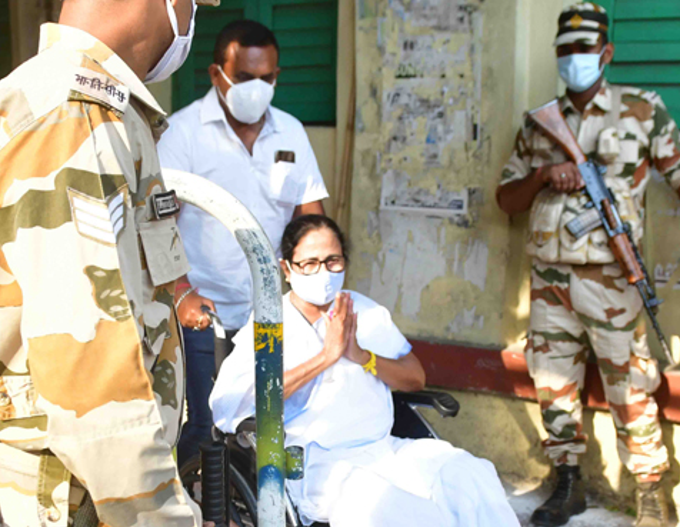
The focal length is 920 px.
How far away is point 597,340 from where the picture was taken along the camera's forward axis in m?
3.70

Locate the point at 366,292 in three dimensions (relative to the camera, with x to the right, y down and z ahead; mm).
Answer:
(134, 143, 4606)

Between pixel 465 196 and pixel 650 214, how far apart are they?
2.75 ft

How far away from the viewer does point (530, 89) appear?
13.6ft

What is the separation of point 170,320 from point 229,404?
1.22m

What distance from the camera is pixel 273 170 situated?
3524mm

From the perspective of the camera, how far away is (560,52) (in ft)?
12.0

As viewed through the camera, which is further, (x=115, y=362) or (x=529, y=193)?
(x=529, y=193)

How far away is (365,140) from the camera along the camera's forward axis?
14.9 feet

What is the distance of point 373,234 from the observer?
4551 mm

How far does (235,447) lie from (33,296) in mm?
1517

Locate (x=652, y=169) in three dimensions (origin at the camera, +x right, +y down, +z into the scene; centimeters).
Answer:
(131, -40, 380)

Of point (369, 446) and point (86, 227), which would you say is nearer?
point (86, 227)

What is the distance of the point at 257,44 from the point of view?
3.37 m

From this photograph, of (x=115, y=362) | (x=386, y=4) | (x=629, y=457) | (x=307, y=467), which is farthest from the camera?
(x=386, y=4)

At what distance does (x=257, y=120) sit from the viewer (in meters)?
3.50

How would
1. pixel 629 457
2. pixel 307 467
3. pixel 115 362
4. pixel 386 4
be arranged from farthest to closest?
pixel 386 4, pixel 629 457, pixel 307 467, pixel 115 362

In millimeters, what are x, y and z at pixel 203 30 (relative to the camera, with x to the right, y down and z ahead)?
(-744, -1279, 5203)

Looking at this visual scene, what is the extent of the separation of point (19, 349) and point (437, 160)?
3.16 meters

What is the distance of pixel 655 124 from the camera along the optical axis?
3640 mm

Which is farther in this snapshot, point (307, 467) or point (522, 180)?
point (522, 180)

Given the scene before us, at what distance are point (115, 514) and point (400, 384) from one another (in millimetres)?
1715

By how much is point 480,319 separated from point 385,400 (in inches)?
59.1
